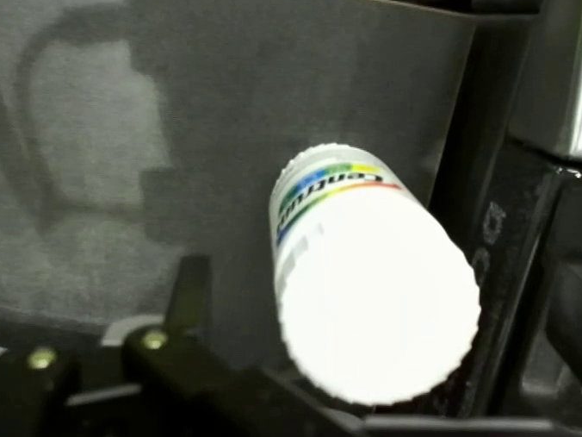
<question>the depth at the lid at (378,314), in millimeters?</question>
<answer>About 170 millimeters from the camera.</answer>
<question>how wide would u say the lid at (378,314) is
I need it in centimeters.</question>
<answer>My estimate is 5.3 centimeters.</answer>
